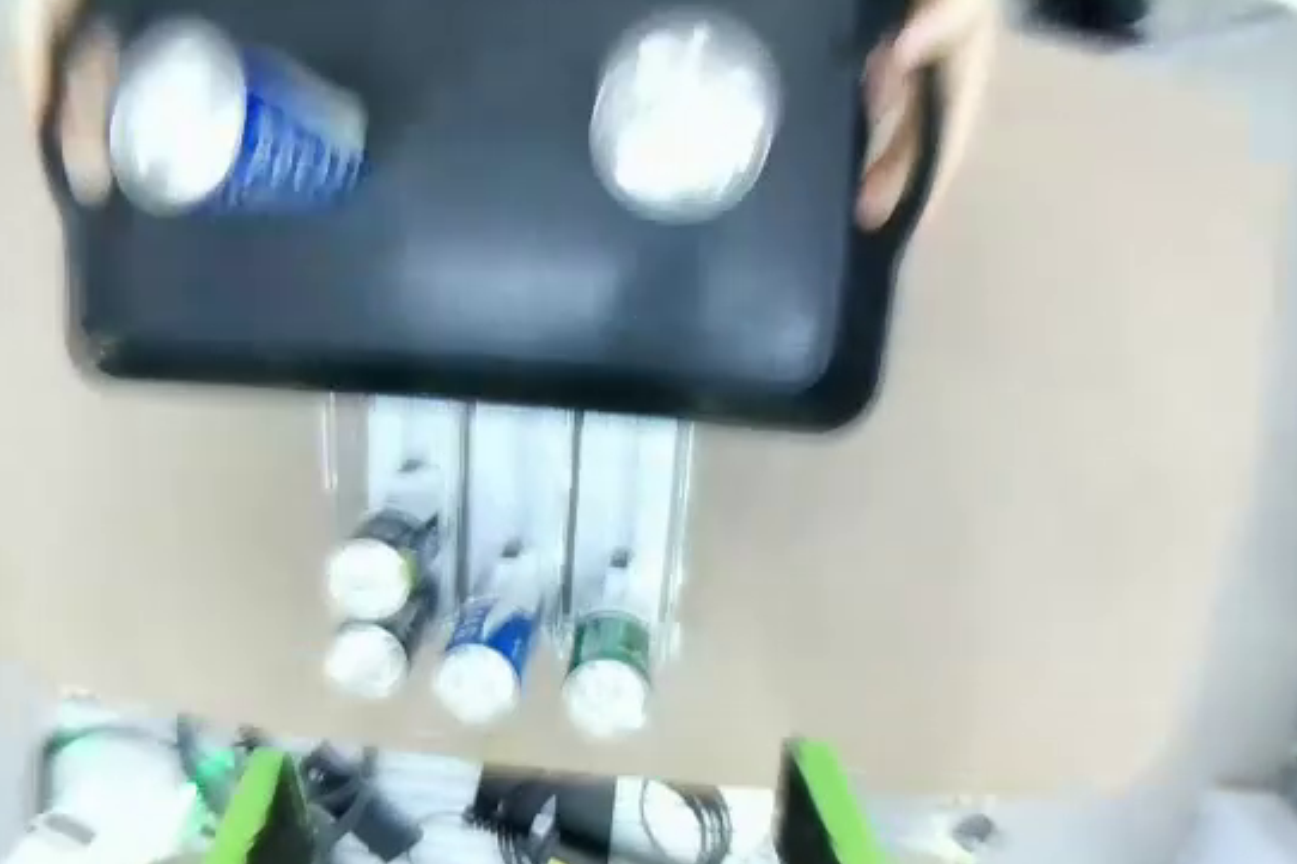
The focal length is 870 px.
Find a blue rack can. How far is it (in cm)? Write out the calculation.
Position in the image: (489, 649)
Edge pixels: (455, 623), (529, 649)
Size in pixels = √((529 − 455)² + (649 − 623)²) = 78 px
Physical size ≈ 4.8 cm
Distance from the camera = focal length × physical size / size in pixels = 870 × 4.8 / 78 = 53.5 cm
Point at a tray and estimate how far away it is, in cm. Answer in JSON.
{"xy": [455, 56], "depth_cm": 40.2}
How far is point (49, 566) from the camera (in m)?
0.677
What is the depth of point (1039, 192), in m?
0.518
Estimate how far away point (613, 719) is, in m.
0.499
